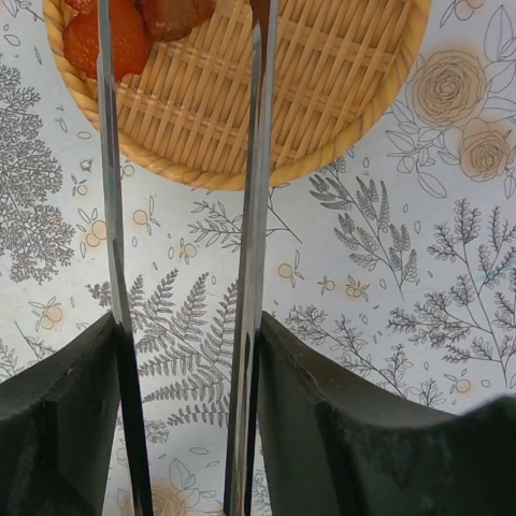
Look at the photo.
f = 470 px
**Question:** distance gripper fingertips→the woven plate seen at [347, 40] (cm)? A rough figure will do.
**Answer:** approx. 16 centimetres

